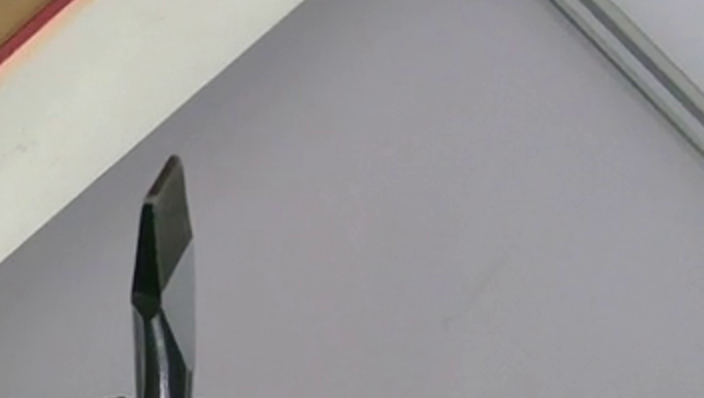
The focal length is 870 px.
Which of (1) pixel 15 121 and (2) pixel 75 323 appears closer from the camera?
(1) pixel 15 121

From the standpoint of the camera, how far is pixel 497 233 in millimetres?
813

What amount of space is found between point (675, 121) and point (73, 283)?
0.563 m

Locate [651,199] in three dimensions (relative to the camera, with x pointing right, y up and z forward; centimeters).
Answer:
(25.5, -0.2, 82.4)

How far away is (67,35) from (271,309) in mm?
386

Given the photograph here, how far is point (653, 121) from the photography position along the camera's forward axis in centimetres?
83.5

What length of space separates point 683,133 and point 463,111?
18.8cm

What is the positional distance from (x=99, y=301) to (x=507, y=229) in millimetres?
384

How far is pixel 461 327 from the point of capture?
0.799 metres

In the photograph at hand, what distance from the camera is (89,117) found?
2.032 ft

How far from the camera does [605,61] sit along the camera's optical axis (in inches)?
33.07

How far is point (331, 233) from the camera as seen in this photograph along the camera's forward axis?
806 mm

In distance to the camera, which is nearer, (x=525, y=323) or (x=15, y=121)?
(x=15, y=121)

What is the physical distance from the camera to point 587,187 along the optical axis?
2.702 ft

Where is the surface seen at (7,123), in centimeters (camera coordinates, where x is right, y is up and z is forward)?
(-21.5, 4.9, 50.2)

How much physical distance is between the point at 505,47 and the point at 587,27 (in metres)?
0.070

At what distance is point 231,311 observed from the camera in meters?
0.789

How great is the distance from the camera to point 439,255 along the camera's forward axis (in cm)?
80.8

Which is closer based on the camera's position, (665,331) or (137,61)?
(137,61)

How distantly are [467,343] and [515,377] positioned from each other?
0.051 metres

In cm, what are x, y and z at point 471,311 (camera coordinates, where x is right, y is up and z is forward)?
(10.0, -10.1, 80.2)
